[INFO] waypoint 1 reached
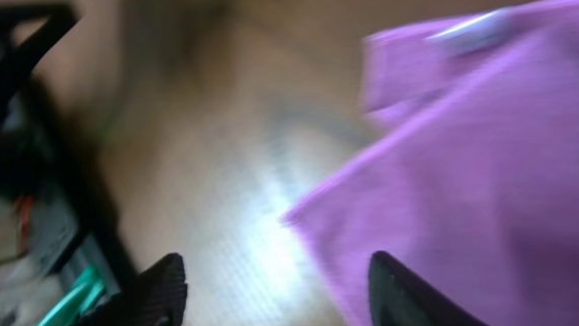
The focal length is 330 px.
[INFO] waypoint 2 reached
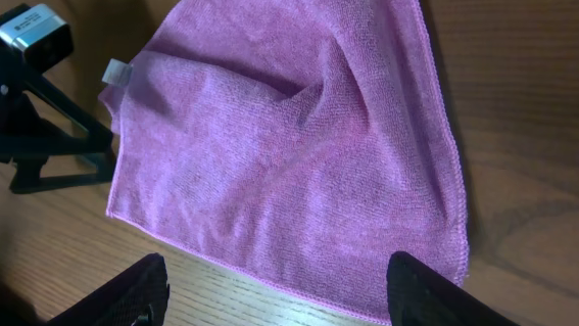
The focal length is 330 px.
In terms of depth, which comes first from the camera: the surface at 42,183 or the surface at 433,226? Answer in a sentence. Comparing the surface at 42,183 and the surface at 433,226, the smaller distance from the camera belongs to the surface at 433,226.
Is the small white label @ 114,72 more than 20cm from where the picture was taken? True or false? true
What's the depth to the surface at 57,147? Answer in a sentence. The depth of the surface at 57,147 is 20.1cm.
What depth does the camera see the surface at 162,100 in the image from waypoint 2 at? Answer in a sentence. Measured from the camera, the surface at 162,100 in the image from waypoint 2 is 25.1cm away.
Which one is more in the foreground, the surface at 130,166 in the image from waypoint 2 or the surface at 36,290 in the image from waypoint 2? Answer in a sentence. Comparing the surface at 130,166 in the image from waypoint 2 with the surface at 36,290 in the image from waypoint 2, the nearer to the camera is the surface at 130,166 in the image from waypoint 2.
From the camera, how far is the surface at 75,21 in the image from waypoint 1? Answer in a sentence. The depth at the surface at 75,21 in the image from waypoint 1 is 17.7cm.
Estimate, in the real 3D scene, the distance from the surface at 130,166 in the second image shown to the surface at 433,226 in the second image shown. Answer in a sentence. The estimated distance from the surface at 433,226 in the second image shown to the surface at 130,166 in the second image shown is 23.9cm.
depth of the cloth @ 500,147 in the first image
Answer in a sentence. Relative to the camera, the cloth @ 500,147 in the first image sits at a depth of 15.3cm.
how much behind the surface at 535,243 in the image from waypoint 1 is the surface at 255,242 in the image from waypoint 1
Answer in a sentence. Subtracting the depth of the surface at 535,243 in the image from waypoint 1 from that of the surface at 255,242 in the image from waypoint 1 gives 5.8cm.
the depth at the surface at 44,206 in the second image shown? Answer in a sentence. By my estimate, the surface at 44,206 in the second image shown is 32.8cm from the camera.
